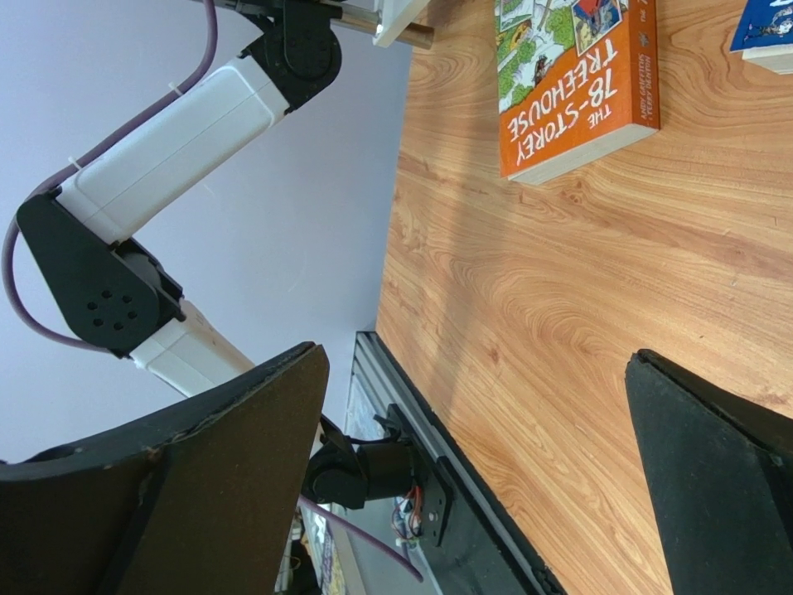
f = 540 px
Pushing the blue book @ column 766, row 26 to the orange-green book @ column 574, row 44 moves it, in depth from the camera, farther
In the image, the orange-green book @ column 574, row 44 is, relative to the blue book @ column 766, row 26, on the left.
